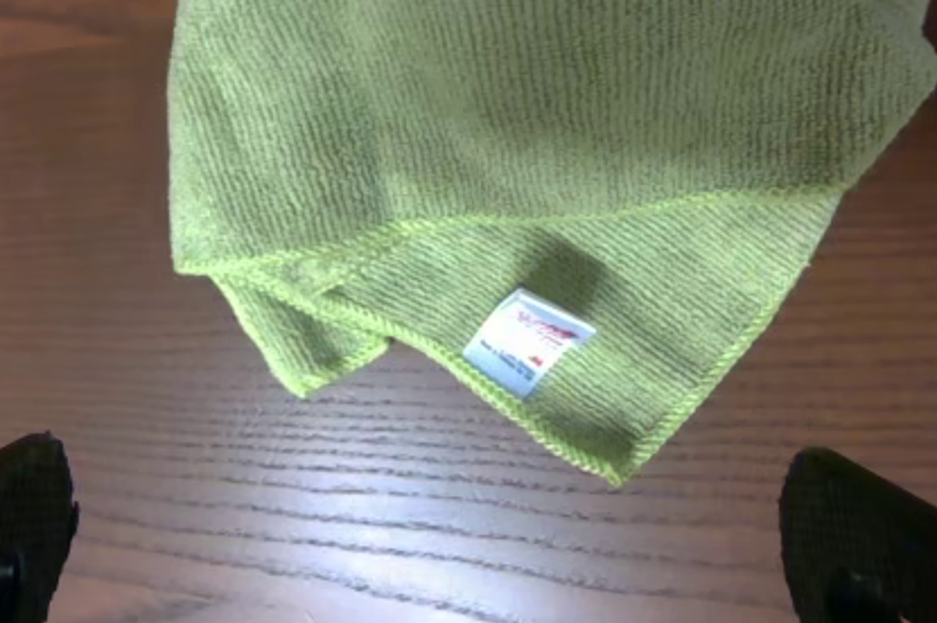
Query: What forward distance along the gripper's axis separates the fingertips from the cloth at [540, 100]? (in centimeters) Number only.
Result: 7.2
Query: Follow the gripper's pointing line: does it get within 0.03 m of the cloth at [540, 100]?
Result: No
